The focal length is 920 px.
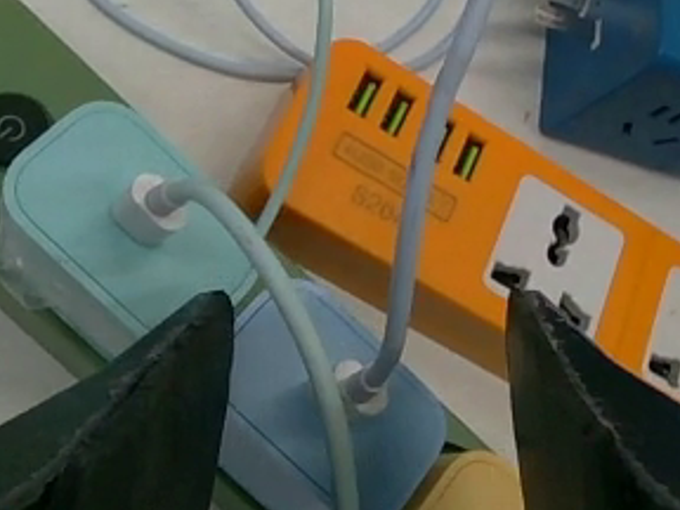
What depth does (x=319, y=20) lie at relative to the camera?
25.3 cm

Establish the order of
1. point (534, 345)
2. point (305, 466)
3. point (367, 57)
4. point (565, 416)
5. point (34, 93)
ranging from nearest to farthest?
point (565, 416)
point (534, 345)
point (305, 466)
point (34, 93)
point (367, 57)

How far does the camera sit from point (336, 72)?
0.731 feet

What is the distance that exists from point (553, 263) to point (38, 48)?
134 mm

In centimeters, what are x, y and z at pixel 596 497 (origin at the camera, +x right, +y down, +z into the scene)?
(2.4, 2.2, 8.6)

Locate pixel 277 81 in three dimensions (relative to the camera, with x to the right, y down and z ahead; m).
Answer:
(-0.017, -0.047, 0.250)

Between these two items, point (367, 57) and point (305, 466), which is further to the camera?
point (367, 57)

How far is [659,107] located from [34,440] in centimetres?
20.5

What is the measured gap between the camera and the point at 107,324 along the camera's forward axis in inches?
6.24

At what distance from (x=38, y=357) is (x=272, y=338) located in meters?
0.079

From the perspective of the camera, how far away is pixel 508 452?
24.9cm

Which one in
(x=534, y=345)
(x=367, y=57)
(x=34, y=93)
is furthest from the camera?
(x=367, y=57)

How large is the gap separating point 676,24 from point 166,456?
17.8 cm

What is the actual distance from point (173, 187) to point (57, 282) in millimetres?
37

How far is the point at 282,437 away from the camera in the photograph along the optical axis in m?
0.158

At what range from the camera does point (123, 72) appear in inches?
9.32

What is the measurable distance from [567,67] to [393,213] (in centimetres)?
8.6

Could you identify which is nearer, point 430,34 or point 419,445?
point 419,445

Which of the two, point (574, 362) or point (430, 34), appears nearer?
point (574, 362)

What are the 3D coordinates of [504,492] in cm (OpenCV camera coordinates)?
(3.0, 4.2, 16.8)

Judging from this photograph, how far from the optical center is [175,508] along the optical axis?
11.7 cm

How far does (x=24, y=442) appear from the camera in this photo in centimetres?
9.3

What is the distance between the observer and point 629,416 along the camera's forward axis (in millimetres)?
93
